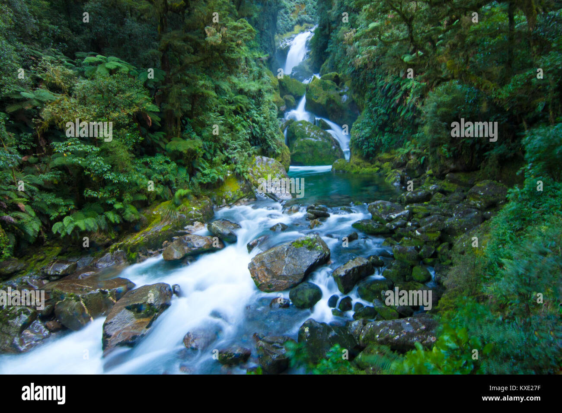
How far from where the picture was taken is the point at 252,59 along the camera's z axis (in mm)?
18125

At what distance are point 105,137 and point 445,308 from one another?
10.0m

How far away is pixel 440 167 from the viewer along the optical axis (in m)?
12.2

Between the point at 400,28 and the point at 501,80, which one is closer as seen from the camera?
the point at 501,80

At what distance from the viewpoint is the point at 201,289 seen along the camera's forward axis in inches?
288

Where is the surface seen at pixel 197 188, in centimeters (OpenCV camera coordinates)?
(-365, -79, 1130)

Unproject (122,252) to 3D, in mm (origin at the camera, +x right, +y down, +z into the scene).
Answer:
(-5077, 1493, 8266)

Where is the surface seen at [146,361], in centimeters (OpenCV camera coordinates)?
(-276, 319, 528)

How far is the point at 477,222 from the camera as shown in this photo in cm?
706

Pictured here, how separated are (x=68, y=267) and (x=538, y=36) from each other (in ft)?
44.5

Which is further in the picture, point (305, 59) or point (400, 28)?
point (305, 59)

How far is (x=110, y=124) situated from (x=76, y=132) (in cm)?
95

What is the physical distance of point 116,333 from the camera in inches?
218

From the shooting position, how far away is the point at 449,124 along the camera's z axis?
10.8 metres

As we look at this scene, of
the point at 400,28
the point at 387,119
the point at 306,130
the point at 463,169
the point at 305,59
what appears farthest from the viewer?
the point at 305,59

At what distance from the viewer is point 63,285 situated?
648 cm

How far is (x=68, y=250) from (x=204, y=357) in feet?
18.8

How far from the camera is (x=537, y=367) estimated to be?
2.54 m

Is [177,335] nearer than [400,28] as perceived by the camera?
Yes

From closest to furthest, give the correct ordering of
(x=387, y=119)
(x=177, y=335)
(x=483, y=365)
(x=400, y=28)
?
(x=483, y=365) < (x=177, y=335) < (x=400, y=28) < (x=387, y=119)

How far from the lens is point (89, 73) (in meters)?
8.36

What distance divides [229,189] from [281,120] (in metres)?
15.6

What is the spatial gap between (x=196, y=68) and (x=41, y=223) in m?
7.74
